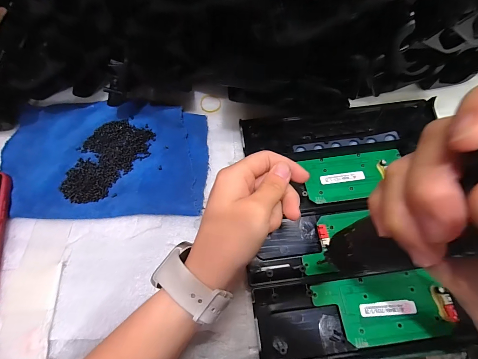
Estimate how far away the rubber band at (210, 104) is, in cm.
35.8
